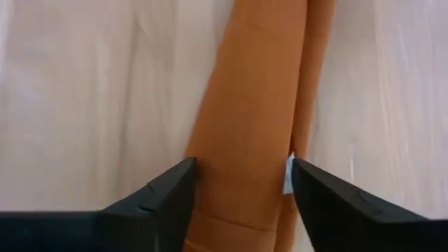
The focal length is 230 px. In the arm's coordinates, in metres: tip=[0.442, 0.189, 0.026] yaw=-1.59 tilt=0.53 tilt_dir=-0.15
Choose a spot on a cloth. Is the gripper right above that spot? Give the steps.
Cloth: pixel (255, 114)
Spot straight below the gripper: (243, 164)
Gap right in the picture ≈ 0.007 m
Gap up in the picture ≈ 0.027 m
Picture right, in the arm's axes = (cos(yaw), sin(yaw)) = (cos(-1.59), sin(-1.59)) = (-0.019, -1.000)
Picture up, in the arm's axes = (-sin(yaw), cos(yaw)) = (1.000, -0.019)
Move = gap right × picture right + gap up × picture up = 0.007 × (-0.019, -1.000) + 0.027 × (1.000, -0.019) = (0.027, -0.008) m
Goal = tip + move = (0.442, 0.189) + (0.027, -0.008) = (0.469, 0.181) m
Length of the move = √(0.027² + (-0.008)²) = 0.028 m
Lined up (within 0.02 m)? 0.028 ≥ 0.02, so no
